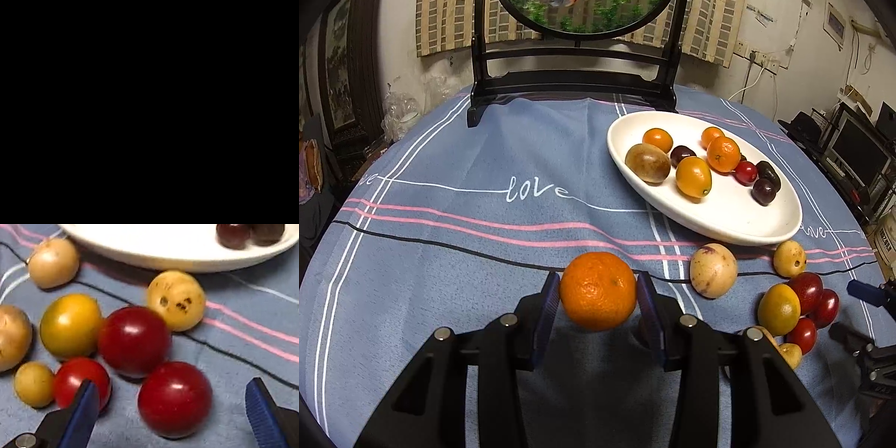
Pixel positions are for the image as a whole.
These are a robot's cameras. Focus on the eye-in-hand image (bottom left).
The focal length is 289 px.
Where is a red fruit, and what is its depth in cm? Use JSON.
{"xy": [174, 397], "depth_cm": 12.9}
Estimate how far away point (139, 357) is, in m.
0.146
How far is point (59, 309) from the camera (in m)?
0.158
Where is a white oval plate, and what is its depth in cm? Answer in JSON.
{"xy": [94, 226], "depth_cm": 25.4}
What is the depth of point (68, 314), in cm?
15.6
